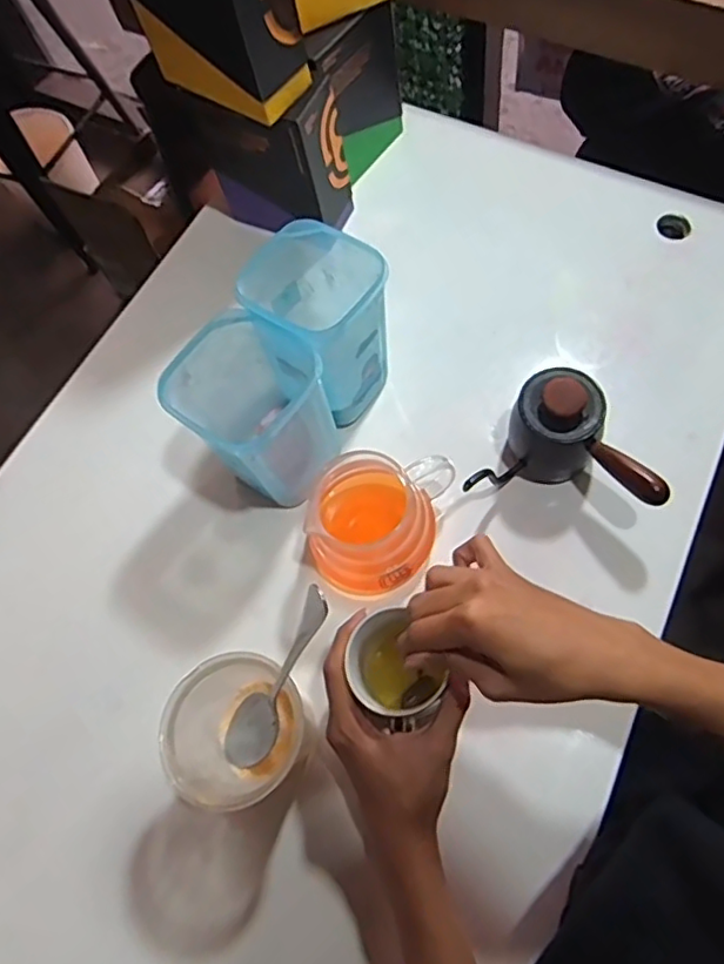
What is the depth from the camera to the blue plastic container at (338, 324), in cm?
57.4
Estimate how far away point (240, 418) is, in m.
0.493
